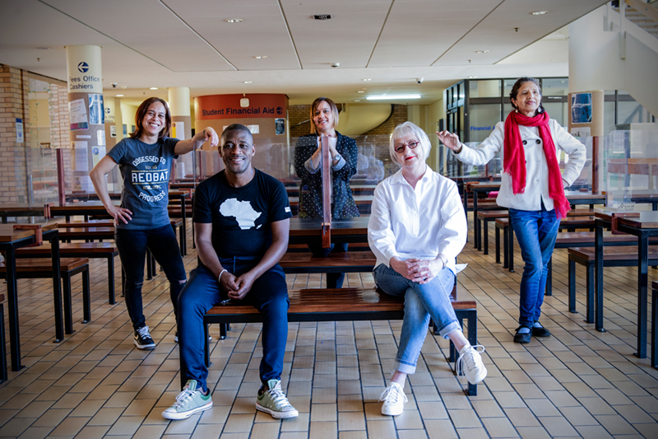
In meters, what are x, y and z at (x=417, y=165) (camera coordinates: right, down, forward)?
(0.44, -0.27, 2.74)

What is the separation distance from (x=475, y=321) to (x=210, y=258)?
1.32 meters

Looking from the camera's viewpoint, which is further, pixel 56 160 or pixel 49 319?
pixel 56 160

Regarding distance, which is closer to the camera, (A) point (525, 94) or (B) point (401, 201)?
(B) point (401, 201)

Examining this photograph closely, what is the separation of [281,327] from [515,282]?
3.18m

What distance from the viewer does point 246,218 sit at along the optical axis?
283 centimetres

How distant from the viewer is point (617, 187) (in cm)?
454

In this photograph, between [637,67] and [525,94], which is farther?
[637,67]

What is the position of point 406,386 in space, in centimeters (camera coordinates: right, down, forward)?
(39, 84, 279)

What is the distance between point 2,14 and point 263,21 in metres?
3.13

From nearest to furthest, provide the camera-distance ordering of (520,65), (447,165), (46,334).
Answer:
(46,334)
(447,165)
(520,65)

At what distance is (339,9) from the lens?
6.70 meters

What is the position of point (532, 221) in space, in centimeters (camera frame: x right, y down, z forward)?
(124, 1, 336)

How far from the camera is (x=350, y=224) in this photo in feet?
11.8

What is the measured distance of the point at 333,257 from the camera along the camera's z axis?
11.8 feet

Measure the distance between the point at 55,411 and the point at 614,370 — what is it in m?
2.80

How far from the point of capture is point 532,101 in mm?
3348

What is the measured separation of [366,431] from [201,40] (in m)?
7.35

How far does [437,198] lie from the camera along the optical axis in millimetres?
2730

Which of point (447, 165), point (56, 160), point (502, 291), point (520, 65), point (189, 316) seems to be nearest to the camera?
point (189, 316)

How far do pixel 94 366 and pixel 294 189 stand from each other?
228 centimetres

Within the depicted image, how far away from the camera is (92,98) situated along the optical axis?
340 inches

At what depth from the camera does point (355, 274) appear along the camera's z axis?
572cm
